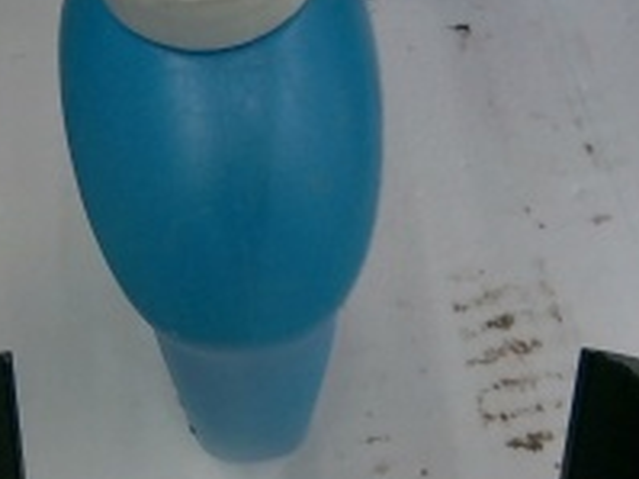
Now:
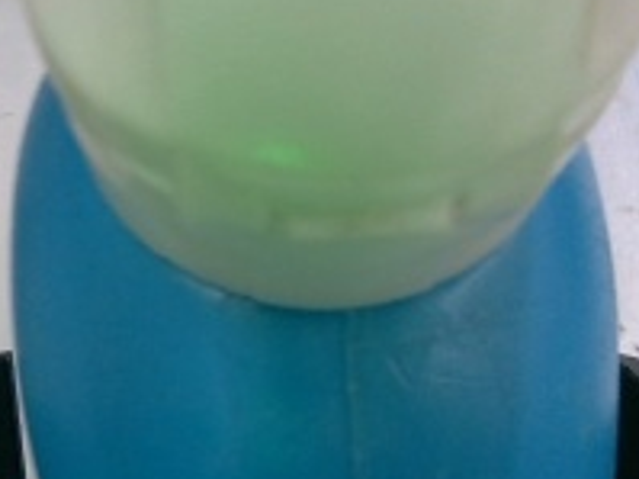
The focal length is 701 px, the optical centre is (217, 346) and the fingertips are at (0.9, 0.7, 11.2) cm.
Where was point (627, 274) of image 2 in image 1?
[535, 167]
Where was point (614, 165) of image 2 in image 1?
[528, 79]
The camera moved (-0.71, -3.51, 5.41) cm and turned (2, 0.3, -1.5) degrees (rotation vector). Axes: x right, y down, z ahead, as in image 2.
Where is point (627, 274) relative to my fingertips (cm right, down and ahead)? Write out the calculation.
Match in image 1: (535, 167)
Lens distortion: small
Corrected for the turn = (535, 167) rotated by (-2, -0.3, 1.5) degrees = (532, 201)
Parallax in x = 532 - 627 = -95 px
Pixels from centre = 532 - 217 = 315 px
Depth = (focal length × move right - pixels from centre × move ahead) / parallax = (701 × (-0.71) - 315 × 5.41) / (-95) = (-497.71 - 1704.15) / (-95) = -2201.86 / (-95) = 23.2 cm
Right of the camera = (x - centre x) × depth / focal length = (627 - 217) × 23.2 / 701 = 13.6 cm
Down from the camera = (y - centre y) × depth / focal length = (274 - 346) × 23.2 / 701 = -2.4 cm
From the fingertips = (right, down, depth) - fingertips = (13.6, -2.4, 23.2) - (0.9, 0.7, 11.2) = (12.7, -3.1, 12.0) cm
Between the fingers? no
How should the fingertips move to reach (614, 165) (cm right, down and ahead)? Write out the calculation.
Match in image 1: (528, 79)
Lens distortion: small
Corrected for the turn = (528, 79) rotated by (-2, -0.3, 1.5) degrees = (526, 115)
Parallax in x = 526 - 614 = -88 px
Pixels from centre = 526 - 217 = 309 px
Depth = (focal length × move right - pixels from centre × move ahead) / parallax = (701 × (-0.71) - 309 × 5.41) / (-88) = (-497.71 - 1671.69) / (-88) = -2169.4 / (-88) = 24.7 cm
Right of the camera = (x - centre x) × depth / focal length = (614 - 217) × 24.7 / 701 = 14.0 cm
Down from the camera = (y - centre y) × depth / focal length = (165 - 346) × 24.7 / 701 = -6.4 cm
From the fingertips = (right, down, depth) - fingertips = (14.0, -6.4, 24.7) - (0.9, 0.7, 11.2) = (13.1, -7.1, 13.5) cm
Between the fingers? no
